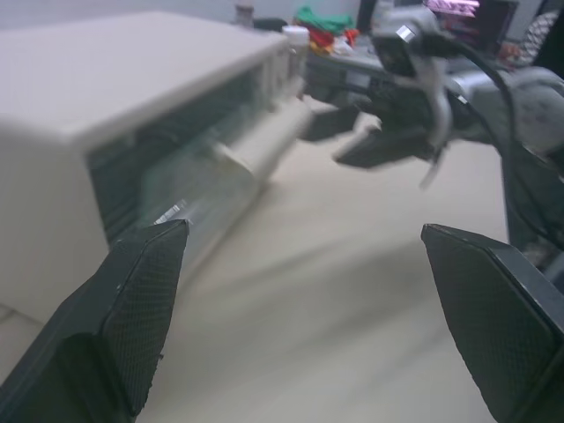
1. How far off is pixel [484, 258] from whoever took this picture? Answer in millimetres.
73 millimetres.
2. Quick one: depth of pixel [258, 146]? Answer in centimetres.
Roughly 25.0 centimetres from the viewpoint.
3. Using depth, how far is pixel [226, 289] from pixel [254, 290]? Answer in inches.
The distance is about 1.0 inches.
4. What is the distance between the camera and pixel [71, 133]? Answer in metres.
The camera is 0.142 metres from pixel [71, 133].
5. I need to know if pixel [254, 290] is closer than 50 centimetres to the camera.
Yes
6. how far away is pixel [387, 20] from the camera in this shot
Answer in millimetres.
Somewhere near 251 millimetres.
